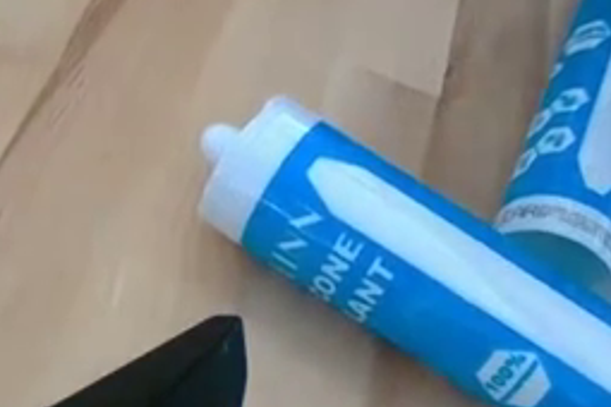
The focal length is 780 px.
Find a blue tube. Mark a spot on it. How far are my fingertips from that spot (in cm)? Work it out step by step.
Where the fingertips would meet: at (473, 356), depth ≈ 11.0 cm
Blue tube: at (413, 269), depth ≈ 22.5 cm
Ahead = object depth - fingertip depth = 22.5 - 11.0 = 11.5 cm
Right of the fingertips ≈ -0.7 cm
Down from the fingertips ≈ -0.5 cm
Total distance = √(ahead² + right² + down²) = √(11.5² + (-0.7)² + (-0.5)²) = 11.5 cm
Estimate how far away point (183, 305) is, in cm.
24.3
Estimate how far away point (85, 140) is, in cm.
26.2
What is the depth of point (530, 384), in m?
0.226
